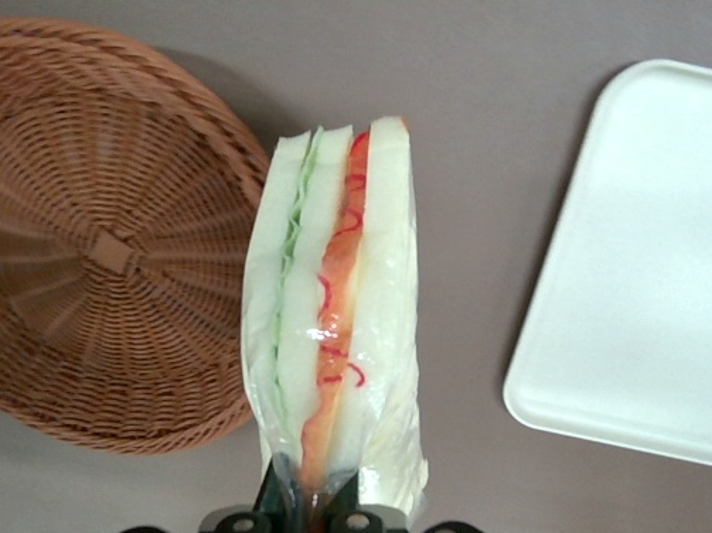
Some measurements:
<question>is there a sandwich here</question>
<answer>Yes</answer>
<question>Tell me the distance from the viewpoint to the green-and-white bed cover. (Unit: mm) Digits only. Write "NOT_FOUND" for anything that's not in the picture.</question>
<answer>NOT_FOUND</answer>
